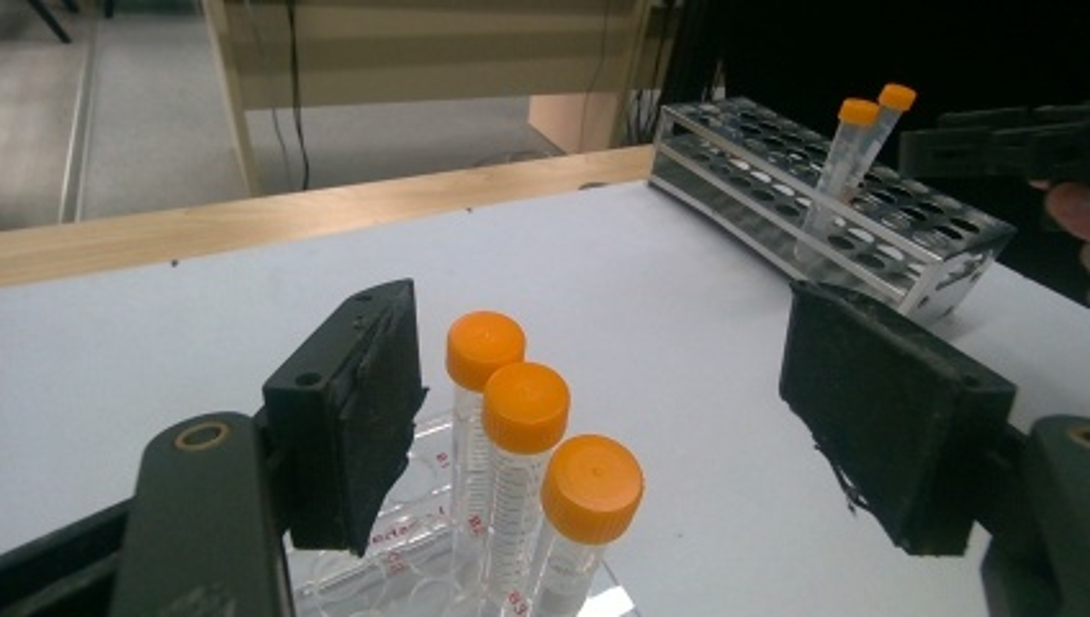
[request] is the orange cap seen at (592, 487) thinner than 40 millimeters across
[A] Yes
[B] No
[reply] A
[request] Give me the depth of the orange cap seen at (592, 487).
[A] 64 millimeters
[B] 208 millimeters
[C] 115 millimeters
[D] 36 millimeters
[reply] C
